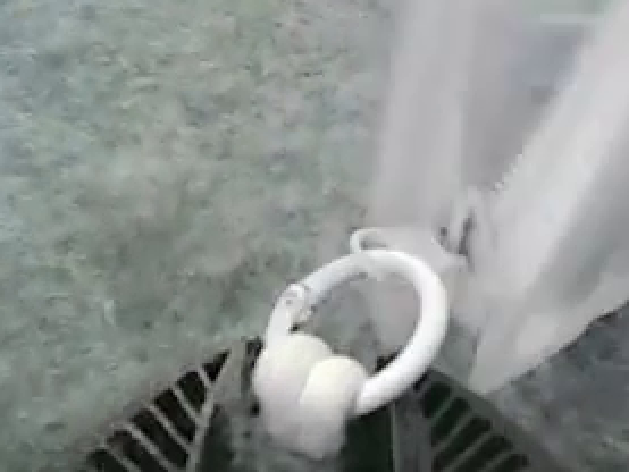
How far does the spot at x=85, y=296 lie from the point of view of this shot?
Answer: roughly 28.1 cm
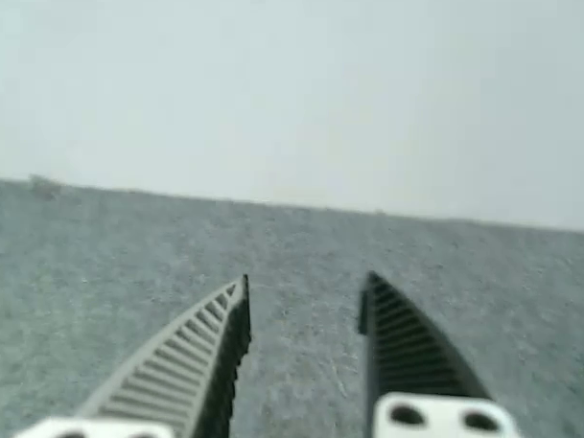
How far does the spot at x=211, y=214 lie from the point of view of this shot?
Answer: roughly 44.3 cm
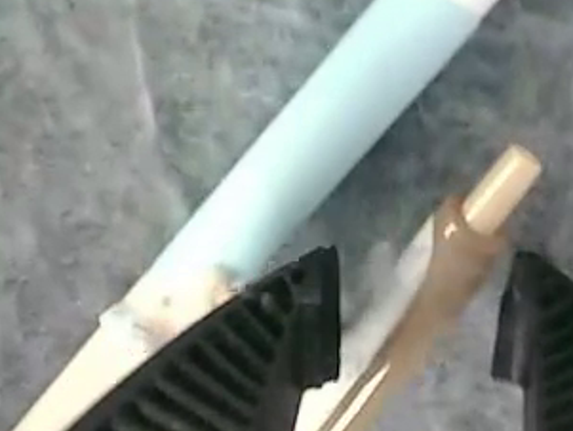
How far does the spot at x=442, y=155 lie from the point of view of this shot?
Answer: roughly 12.1 cm
